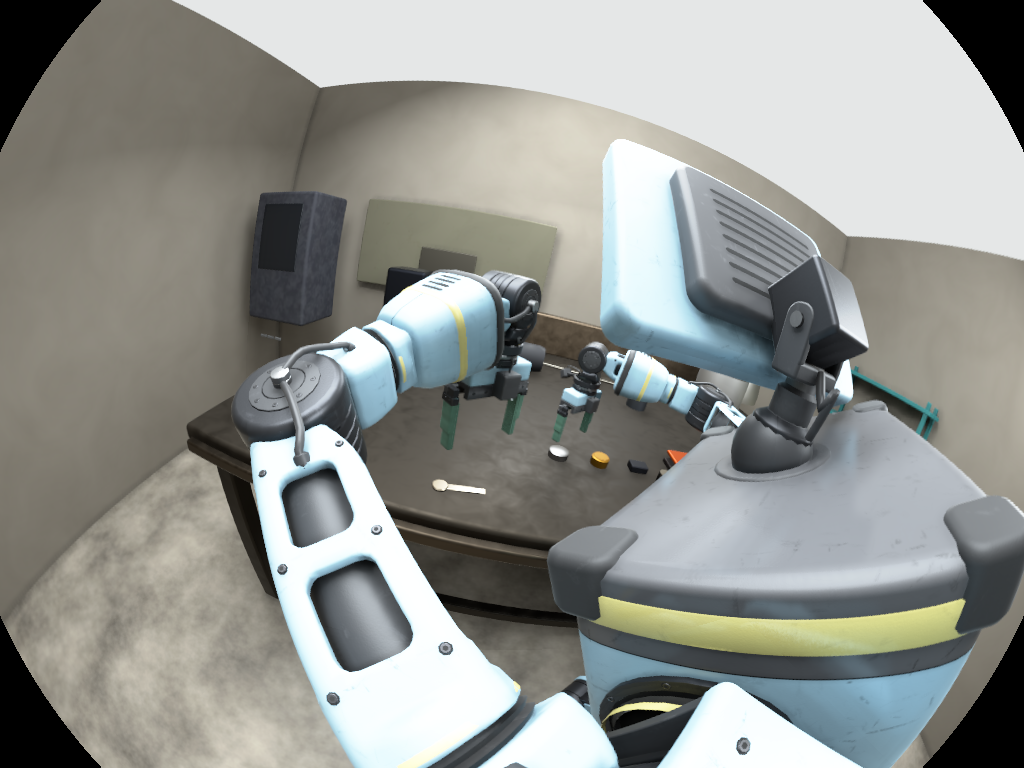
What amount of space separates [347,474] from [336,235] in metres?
2.026

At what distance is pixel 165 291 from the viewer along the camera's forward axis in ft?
3.364

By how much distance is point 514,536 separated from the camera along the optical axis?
0.601m

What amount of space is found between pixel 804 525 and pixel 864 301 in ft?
9.813

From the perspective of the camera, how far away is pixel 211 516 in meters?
1.061

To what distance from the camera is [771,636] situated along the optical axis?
0.077 m

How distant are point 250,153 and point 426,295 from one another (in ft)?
7.151

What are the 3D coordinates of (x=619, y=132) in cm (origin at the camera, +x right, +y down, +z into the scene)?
(66.8, -156.4, 162.8)

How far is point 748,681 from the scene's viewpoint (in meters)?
0.080

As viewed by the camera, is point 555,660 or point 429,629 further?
point 555,660

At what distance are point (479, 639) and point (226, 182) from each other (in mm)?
2576

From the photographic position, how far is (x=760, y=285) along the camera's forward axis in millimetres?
205

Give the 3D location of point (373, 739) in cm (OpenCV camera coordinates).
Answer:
(-4.9, 12.7, 6.5)

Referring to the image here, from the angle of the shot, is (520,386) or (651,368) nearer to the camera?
(520,386)

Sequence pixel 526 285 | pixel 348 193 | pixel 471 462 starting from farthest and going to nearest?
pixel 348 193
pixel 471 462
pixel 526 285

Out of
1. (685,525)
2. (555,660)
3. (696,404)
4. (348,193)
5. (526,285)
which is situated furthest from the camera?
(348,193)

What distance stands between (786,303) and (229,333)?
2489 millimetres

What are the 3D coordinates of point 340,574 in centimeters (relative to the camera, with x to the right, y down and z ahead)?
(-8.1, 9.0, 12.8)

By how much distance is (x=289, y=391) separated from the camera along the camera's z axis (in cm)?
18.8

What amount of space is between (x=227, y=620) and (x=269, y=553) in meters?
1.321

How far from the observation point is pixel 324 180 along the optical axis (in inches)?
70.34

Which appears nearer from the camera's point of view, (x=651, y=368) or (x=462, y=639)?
(x=462, y=639)

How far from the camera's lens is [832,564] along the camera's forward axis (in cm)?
7.2
